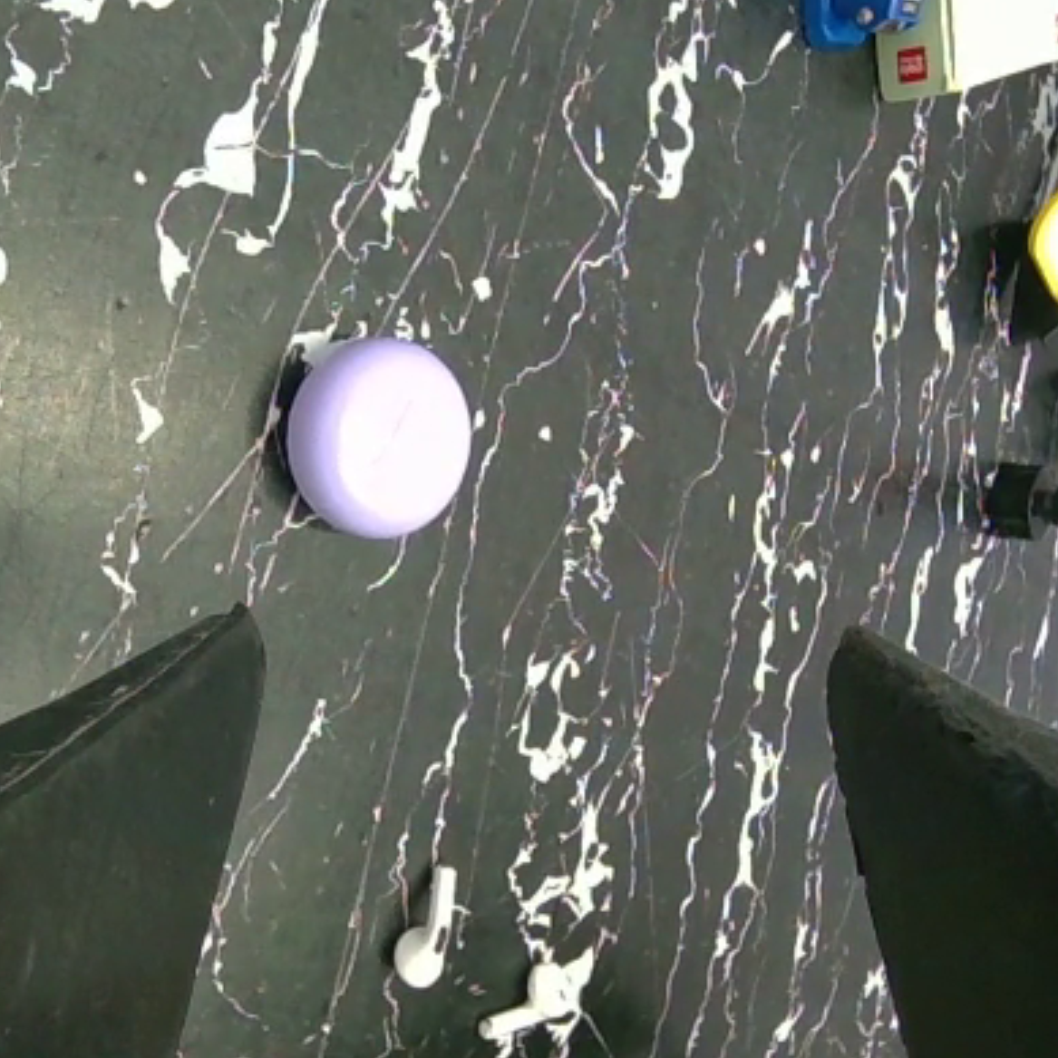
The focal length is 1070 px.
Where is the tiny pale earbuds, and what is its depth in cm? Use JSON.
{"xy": [422, 936], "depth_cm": 29.8}
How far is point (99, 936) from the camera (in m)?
0.10
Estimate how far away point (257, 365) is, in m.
0.25
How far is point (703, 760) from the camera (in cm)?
40.0
